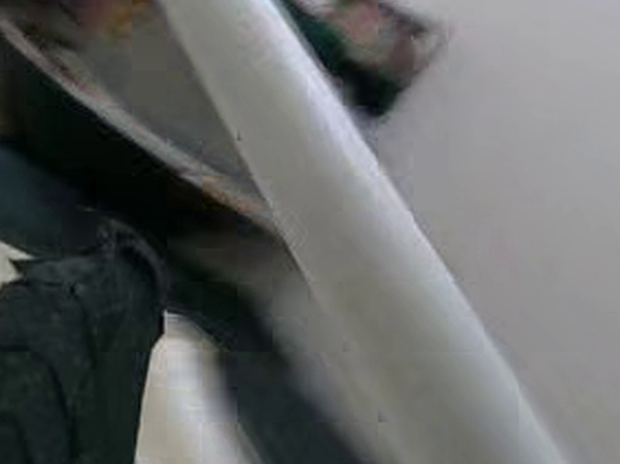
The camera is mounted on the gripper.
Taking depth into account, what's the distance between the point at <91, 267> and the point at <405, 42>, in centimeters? Roughly 97.9 cm
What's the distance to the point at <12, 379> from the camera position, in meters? Roughly 0.073 m
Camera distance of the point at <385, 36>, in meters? Roughly 1.067 m
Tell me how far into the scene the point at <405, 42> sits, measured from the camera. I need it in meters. Roughly 1.036 m
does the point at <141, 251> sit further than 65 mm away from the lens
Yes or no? Yes
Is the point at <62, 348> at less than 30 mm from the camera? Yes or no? No
